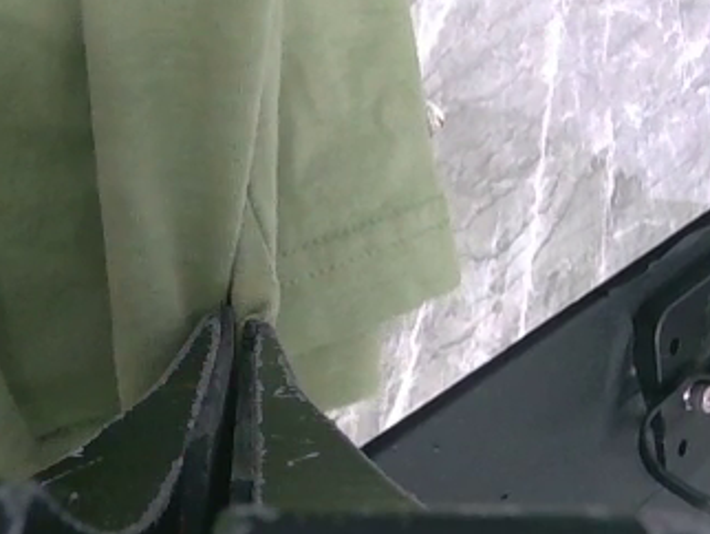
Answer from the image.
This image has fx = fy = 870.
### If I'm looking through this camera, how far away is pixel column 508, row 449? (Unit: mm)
Roughly 261 mm.

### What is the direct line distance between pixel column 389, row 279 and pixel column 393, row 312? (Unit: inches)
That's roughly 0.3 in.

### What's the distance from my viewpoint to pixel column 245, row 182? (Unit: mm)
171 mm from the camera.

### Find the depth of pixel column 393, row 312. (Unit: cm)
Roughly 21.2 cm.

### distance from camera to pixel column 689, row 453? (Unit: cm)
The depth is 31.5 cm.

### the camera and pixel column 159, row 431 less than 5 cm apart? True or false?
False

